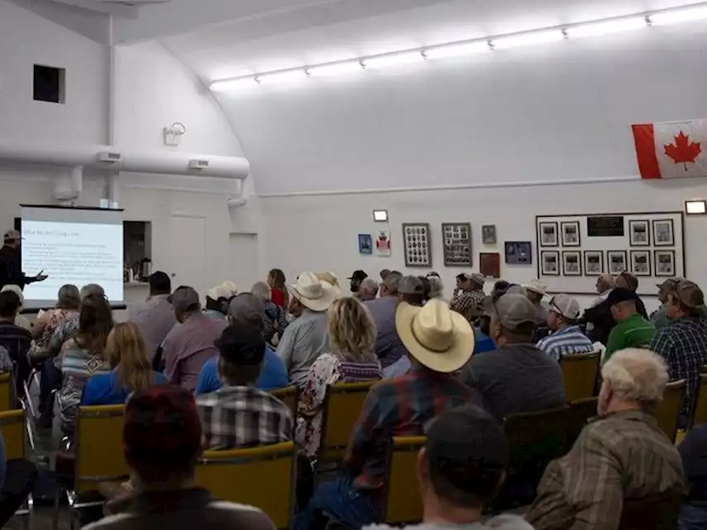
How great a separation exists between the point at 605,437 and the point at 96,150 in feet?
37.9

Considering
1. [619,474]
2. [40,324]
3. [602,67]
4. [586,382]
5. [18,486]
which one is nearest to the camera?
[619,474]

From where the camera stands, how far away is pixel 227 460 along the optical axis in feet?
11.0

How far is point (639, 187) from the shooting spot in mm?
11285

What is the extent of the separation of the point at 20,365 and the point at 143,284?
7.26 meters

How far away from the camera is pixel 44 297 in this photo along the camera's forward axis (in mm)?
12633

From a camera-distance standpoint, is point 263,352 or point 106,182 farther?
point 106,182

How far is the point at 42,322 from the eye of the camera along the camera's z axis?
7902mm

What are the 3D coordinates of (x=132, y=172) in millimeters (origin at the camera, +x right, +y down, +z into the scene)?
(-3245, -1364, 14264)

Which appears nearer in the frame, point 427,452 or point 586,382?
point 427,452

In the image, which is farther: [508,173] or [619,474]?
[508,173]

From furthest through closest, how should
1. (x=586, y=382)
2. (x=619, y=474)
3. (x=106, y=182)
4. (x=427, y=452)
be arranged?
(x=106, y=182)
(x=586, y=382)
(x=619, y=474)
(x=427, y=452)

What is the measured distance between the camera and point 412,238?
13775 millimetres

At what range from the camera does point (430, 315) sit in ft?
12.4

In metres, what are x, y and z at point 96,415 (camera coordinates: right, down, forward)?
(-1.12, 0.66, 4.27)

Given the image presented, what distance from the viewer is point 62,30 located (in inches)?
532

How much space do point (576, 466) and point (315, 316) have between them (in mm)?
3251

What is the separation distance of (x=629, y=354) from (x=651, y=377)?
119 mm

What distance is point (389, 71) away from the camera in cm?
1261

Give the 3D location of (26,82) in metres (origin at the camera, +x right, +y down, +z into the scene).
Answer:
(-4.40, -2.48, 13.17)

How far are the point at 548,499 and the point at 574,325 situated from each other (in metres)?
3.41

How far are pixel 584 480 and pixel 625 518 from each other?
0.62ft

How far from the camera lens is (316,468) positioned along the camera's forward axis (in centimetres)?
481
